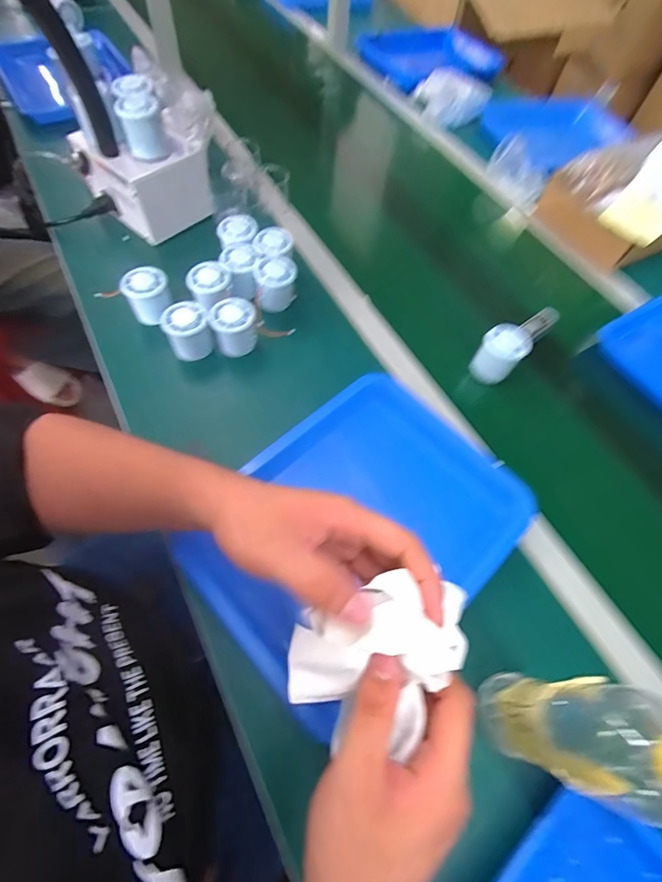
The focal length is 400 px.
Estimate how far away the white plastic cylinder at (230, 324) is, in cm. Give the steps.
Endpoints: (233, 297), (233, 358)
True span ≈ 8.4 cm
Span in the image = 358 - 297 = 61 px
Depth = focal length × true span / span in the image = 400 × 8.4 / 61 = 55.1 cm
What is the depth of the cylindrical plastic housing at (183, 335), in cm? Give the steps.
Endpoints: (174, 303), (203, 359)
True span ≈ 8.5 cm
Span in the image = √((203 - 174)² + (359 - 303)²) = 63 px
Depth = focal length × true span / span in the image = 400 × 8.5 / 63 = 54.0 cm
